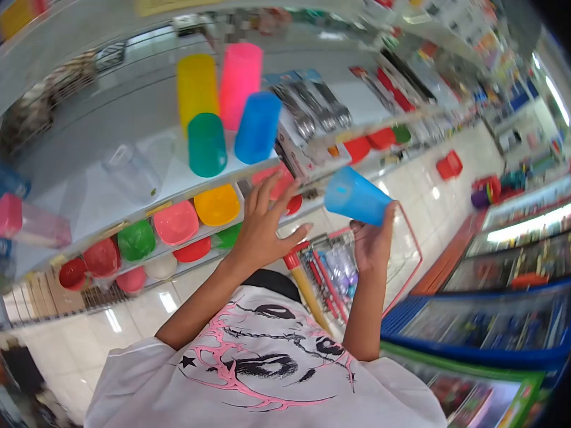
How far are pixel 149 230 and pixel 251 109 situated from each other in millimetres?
634

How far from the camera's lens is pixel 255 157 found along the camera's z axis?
0.406 meters

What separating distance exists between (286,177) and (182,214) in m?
0.431

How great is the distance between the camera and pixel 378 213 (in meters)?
0.351

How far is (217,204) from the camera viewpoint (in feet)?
2.664

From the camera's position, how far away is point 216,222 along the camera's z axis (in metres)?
0.783

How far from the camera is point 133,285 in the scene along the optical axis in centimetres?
104.0

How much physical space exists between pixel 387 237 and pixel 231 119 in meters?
0.365

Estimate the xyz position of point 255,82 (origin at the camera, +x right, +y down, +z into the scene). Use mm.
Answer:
(-48, -234, 339)

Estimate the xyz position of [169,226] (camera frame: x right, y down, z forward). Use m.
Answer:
(-0.400, 0.043, 0.689)

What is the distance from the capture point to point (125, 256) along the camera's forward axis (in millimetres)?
648

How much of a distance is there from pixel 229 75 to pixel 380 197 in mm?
333

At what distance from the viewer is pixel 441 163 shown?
6.773ft

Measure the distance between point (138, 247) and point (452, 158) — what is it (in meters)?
3.164

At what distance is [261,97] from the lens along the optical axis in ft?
0.976

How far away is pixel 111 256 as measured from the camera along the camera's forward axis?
2.029 ft

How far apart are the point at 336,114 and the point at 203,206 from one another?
0.558 m

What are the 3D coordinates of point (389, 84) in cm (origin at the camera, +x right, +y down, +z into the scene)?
(37.9, -45.2, 62.0)
